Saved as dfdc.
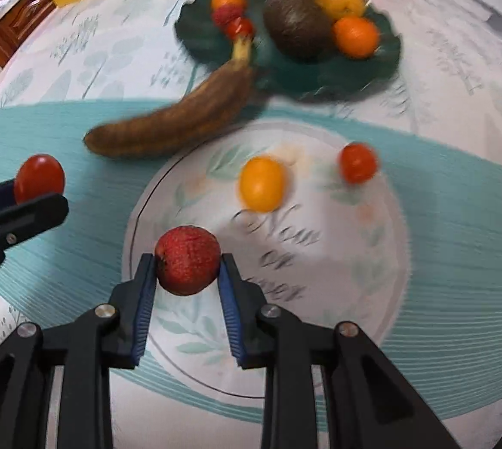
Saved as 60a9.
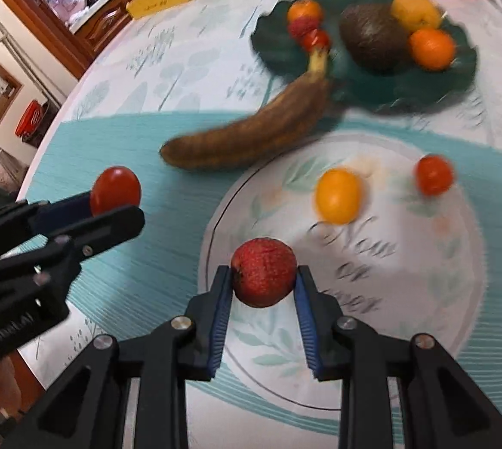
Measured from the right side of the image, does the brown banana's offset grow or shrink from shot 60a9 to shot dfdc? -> grow
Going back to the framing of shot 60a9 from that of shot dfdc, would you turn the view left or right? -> left
